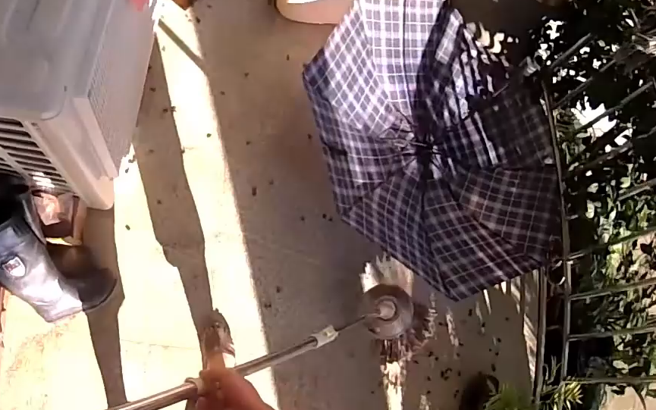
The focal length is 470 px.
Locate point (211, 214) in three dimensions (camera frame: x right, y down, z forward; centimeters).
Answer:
(-32.1, 2.7, 126.0)

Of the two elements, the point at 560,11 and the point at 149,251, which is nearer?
the point at 149,251

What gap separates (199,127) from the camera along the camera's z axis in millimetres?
1300

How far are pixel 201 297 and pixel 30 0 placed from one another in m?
0.851

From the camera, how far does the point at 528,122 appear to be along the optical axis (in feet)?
5.106

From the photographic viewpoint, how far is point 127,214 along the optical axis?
117.3 cm

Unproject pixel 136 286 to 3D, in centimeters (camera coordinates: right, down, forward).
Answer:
(-48.8, 22.3, 113.0)

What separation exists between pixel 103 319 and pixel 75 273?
0.479 ft

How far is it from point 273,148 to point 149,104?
0.391 meters

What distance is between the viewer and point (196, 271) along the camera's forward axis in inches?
47.35

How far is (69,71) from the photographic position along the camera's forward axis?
2.015 ft

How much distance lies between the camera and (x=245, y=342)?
3.880ft

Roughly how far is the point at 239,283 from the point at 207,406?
688 mm

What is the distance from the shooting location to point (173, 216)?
1.218m

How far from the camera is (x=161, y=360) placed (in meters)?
1.095

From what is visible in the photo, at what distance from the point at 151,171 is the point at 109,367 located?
55.3 cm

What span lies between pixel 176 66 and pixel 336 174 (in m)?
0.612

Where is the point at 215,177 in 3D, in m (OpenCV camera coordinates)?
(-0.318, -0.077, 1.293)

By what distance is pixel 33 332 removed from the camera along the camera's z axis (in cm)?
100.1
